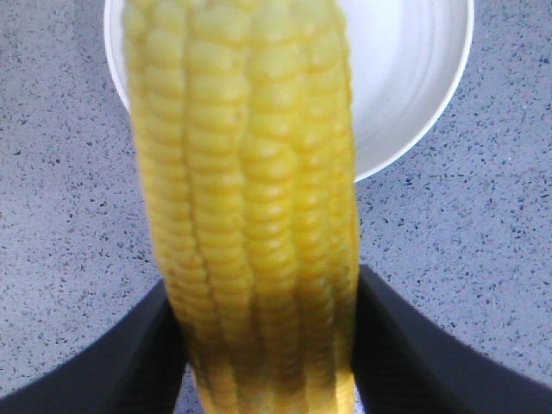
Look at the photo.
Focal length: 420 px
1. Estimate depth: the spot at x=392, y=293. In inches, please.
Somewhere near 4.1 inches.
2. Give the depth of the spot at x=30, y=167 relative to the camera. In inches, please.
The spot at x=30, y=167 sits about 10.4 inches away.
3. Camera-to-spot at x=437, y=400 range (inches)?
Roughly 2.5 inches.
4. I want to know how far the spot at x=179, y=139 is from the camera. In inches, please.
3.0 inches or so.
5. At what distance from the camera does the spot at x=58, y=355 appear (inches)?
Looks like 10.0 inches.
